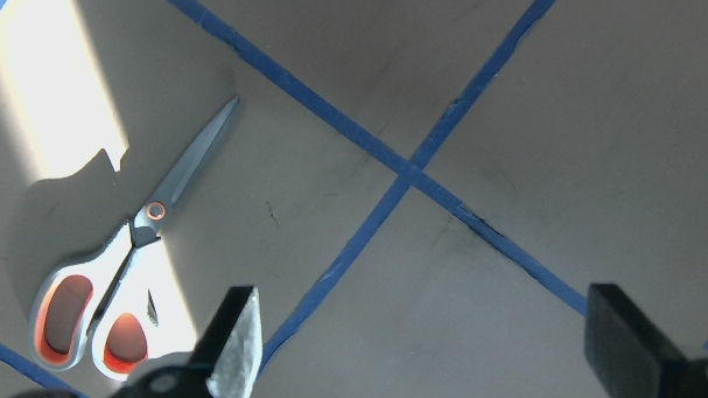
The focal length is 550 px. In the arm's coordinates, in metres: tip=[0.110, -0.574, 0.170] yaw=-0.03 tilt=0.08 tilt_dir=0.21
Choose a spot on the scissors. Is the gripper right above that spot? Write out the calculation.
Scissors: at (151, 220)
Going straight down, the gripper lands at: (386, 171)
Gap right in the image: about -0.136 m
Gap up in the image: about -0.023 m
Image right, in the arm's axes = (cos(yaw), sin(yaw)) = (cos(-0.03), sin(-0.03)) = (1.000, -0.030)
Image up, in the arm's axes = (-sin(yaw), cos(yaw)) = (0.030, 1.000)
Move = gap right * image right + gap up * image up = -0.136 * (1.000, -0.030) + (-0.023) * (0.030, 1.000) = (-0.137, -0.019) m
New position = tip + move = (0.110, -0.574) + (-0.137, -0.019) = (-0.027, -0.593) m
Length of the move = sqrt((-0.137)^2 + (-0.019)^2) = 0.138 m
Lined up (within 0.02 m)? 0.138 >= 0.02, so no
